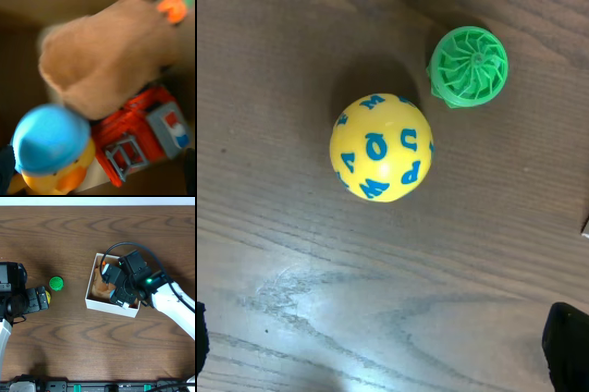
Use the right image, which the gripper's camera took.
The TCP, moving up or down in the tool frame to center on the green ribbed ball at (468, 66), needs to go 4.8 cm up.
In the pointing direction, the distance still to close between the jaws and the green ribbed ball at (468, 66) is 17.0 cm.
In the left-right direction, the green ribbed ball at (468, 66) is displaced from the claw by 6.3 cm right.
